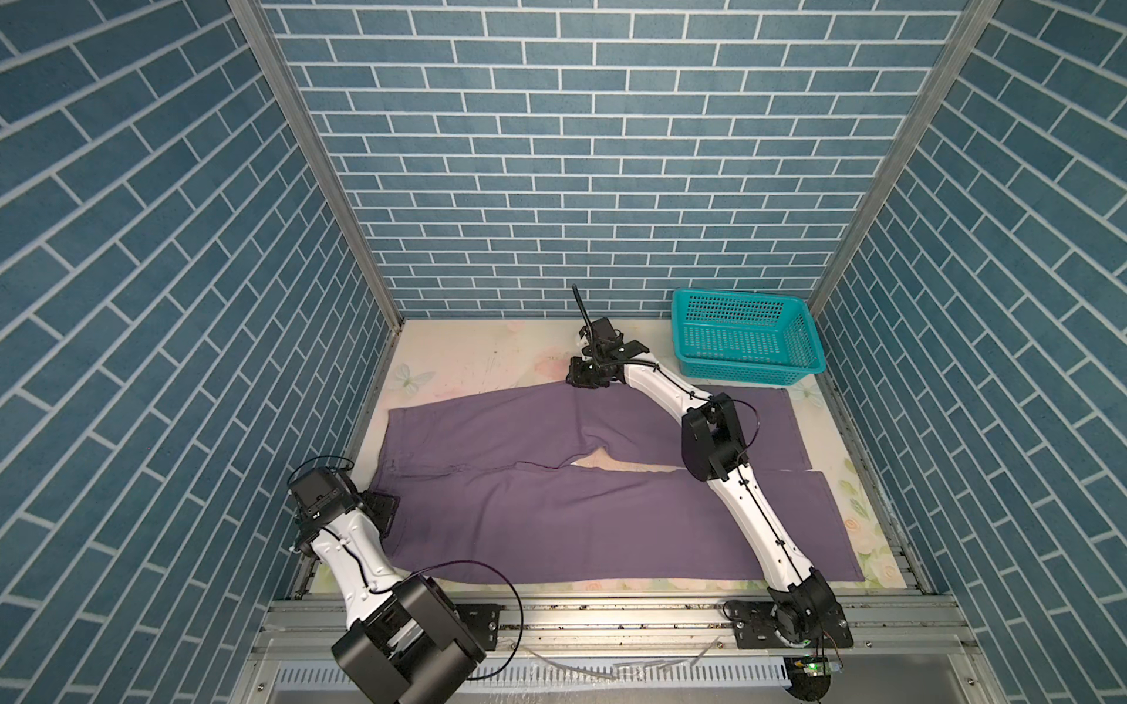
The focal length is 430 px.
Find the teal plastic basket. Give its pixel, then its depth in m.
(731, 339), 1.192 m
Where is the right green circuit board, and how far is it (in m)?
(812, 667), 0.730 m
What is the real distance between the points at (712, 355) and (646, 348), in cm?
37.8
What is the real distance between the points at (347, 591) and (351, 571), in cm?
2.2
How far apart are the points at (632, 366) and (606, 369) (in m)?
0.065
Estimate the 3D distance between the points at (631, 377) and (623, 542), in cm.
32.6
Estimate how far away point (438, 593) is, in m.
0.684
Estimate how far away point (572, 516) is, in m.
0.881
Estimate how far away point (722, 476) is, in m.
0.697
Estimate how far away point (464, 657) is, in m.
0.441
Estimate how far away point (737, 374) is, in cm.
106.1
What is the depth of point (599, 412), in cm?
103.3
